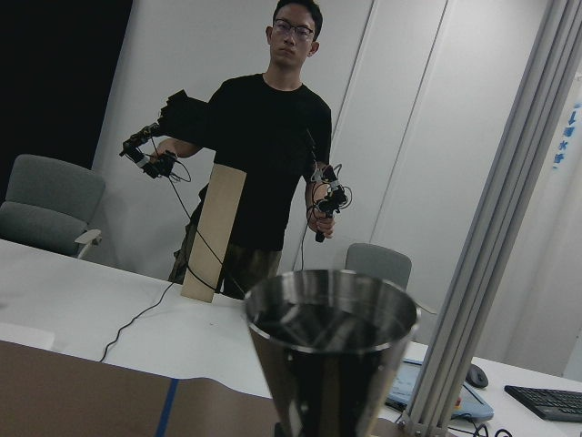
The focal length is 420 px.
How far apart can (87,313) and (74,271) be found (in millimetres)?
255

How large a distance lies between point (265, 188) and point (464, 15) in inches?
72.80

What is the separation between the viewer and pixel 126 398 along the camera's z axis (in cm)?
55.3

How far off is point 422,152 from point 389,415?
1979 mm

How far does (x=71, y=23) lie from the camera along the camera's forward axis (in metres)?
2.103

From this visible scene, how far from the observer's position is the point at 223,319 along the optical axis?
1.150 m

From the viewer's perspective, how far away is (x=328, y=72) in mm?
2449

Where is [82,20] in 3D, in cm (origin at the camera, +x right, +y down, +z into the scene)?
(-104.8, -100.4, 211.1)

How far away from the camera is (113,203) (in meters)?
2.391

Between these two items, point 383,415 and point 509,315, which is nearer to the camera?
point 383,415

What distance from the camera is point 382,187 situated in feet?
8.555

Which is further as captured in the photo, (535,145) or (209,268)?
(209,268)

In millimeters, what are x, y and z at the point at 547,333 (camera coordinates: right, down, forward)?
(1399, 615, 2301)

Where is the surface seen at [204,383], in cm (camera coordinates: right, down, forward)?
(-12.9, 24.0, 62.3)

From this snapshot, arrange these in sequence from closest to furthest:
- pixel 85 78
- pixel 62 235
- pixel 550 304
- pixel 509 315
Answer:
pixel 62 235, pixel 85 78, pixel 550 304, pixel 509 315

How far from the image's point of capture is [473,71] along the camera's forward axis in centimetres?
257.2

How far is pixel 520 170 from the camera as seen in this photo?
0.612 metres

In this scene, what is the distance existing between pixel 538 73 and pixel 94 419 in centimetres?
74.0

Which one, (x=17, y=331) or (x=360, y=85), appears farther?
(x=360, y=85)

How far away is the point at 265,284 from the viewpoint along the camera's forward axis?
262mm

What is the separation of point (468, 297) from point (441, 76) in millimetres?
2244

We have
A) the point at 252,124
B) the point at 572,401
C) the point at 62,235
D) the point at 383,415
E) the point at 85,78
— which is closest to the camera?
the point at 383,415

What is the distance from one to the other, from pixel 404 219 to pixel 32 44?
225.4cm
